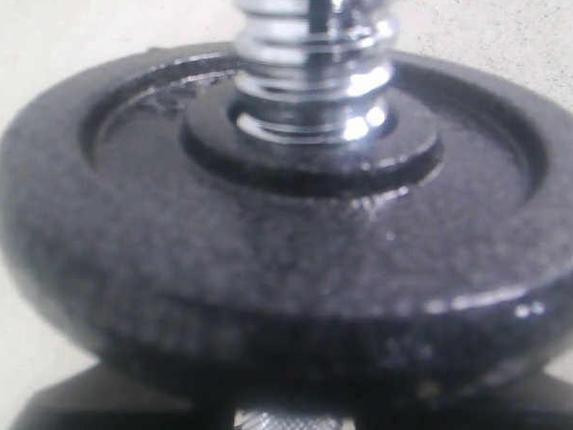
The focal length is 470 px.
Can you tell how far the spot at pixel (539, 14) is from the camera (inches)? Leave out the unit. 8.8
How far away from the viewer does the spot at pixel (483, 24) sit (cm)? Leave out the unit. 23.0
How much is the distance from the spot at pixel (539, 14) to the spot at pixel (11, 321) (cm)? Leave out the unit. 34.0
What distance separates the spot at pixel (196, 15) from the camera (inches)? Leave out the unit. 10.6
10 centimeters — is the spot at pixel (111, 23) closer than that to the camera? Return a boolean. false
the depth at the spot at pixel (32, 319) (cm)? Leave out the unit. 29.2
